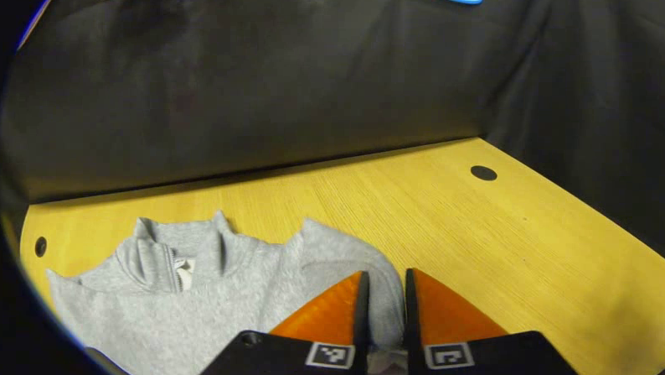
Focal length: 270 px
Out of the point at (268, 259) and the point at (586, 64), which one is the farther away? point at (586, 64)
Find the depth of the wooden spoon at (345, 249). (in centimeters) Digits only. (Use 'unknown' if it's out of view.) unknown
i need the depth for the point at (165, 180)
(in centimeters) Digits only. 34.5
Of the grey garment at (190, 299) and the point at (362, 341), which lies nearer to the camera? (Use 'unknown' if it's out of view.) point at (362, 341)
